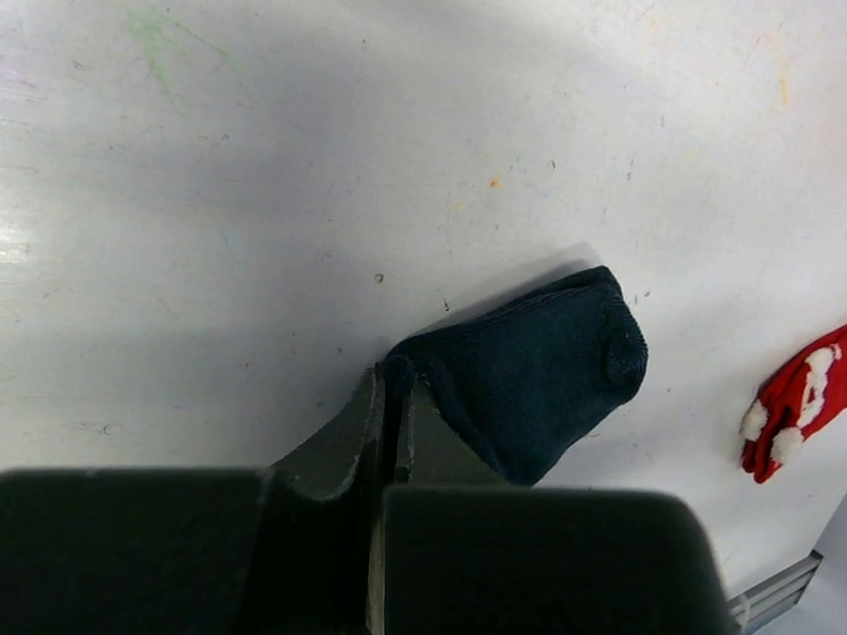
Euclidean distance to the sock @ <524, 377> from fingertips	4.2 cm
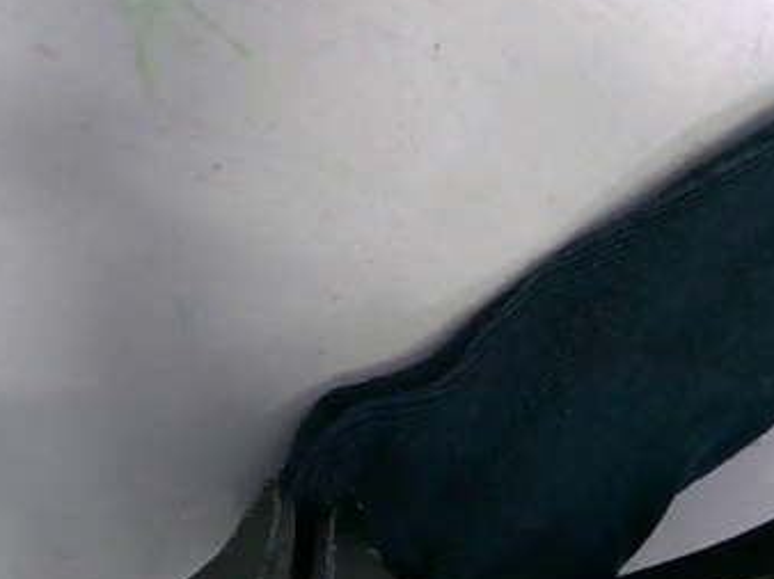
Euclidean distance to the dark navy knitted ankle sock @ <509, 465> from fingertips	4.1 cm
